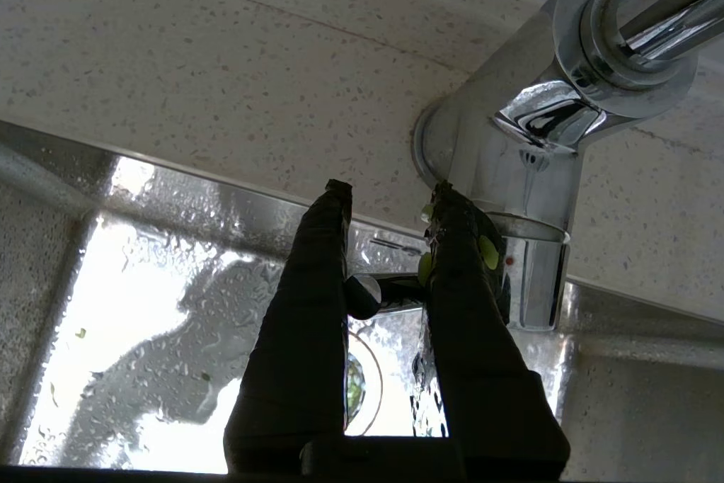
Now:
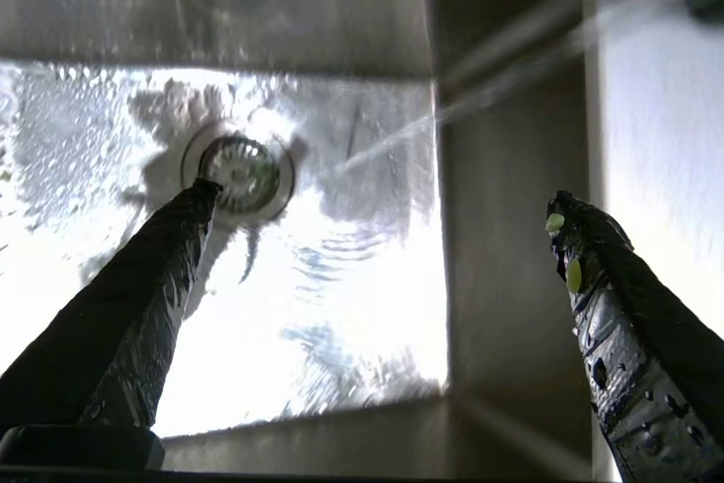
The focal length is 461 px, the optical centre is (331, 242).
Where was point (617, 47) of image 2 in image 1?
out of view
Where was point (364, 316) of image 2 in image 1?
out of view
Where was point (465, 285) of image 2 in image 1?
out of view
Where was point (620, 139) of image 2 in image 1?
out of view
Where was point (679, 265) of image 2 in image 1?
out of view
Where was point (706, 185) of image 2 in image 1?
out of view
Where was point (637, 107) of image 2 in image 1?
out of view
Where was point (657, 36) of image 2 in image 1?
out of view
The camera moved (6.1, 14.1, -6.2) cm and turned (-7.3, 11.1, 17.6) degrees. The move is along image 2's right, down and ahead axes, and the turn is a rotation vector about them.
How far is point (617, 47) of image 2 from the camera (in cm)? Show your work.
Match in image 1: out of view, so can't triangulate
Estimated depth ≈ 35.9 cm
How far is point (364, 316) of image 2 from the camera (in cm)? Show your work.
Match in image 1: out of view, so can't triangulate
Estimated depth ≈ 51.5 cm
